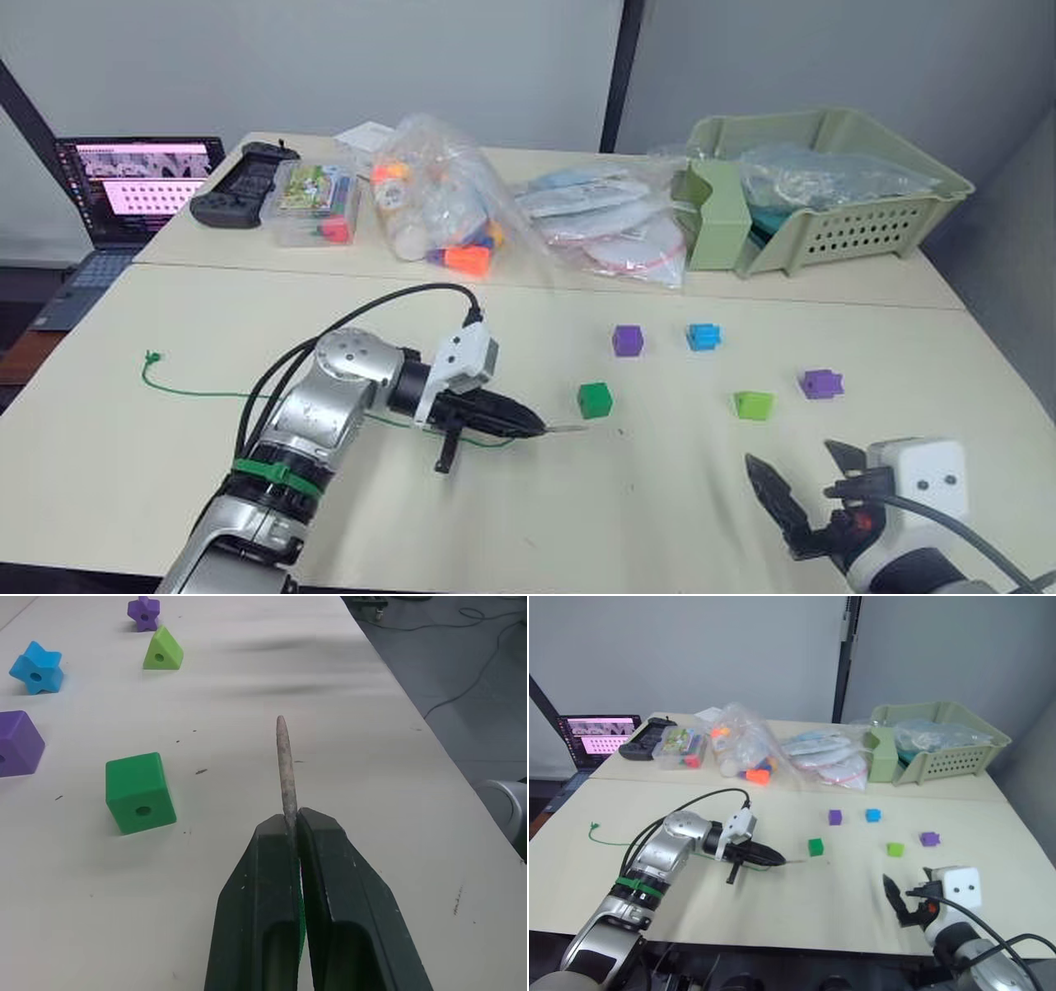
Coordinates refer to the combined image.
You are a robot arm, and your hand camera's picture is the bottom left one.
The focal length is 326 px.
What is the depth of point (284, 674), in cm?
28.6
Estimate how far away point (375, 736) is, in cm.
22.9
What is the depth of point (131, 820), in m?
0.164
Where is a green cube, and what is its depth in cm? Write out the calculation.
Location: (139, 792)
Endpoints: (127, 757), (146, 830)
Size in the image = √((146 − 127)² + (830 − 757)²) = 75 px
Physical size ≈ 3.9 cm
Distance from the camera = focal length × physical size ÷ size in the image = 326 × 3.9 ÷ 75 = 17.0 cm
